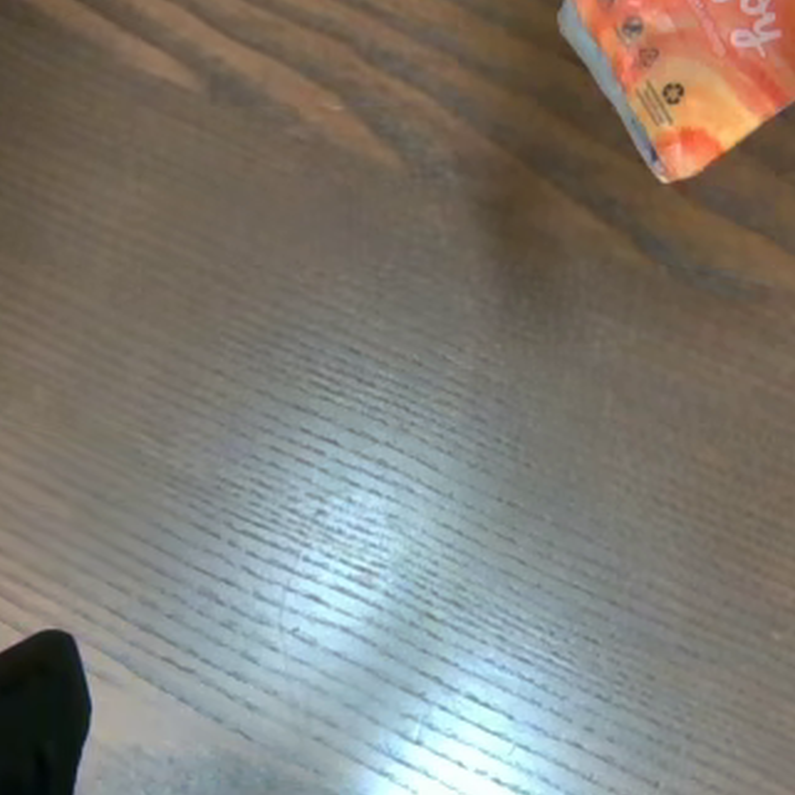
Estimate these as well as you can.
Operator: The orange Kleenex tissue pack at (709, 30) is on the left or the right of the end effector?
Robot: Right
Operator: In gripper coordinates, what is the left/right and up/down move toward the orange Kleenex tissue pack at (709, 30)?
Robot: Right 55 mm, up 66 mm
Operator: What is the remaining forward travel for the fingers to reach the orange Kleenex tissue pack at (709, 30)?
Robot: ~125 mm
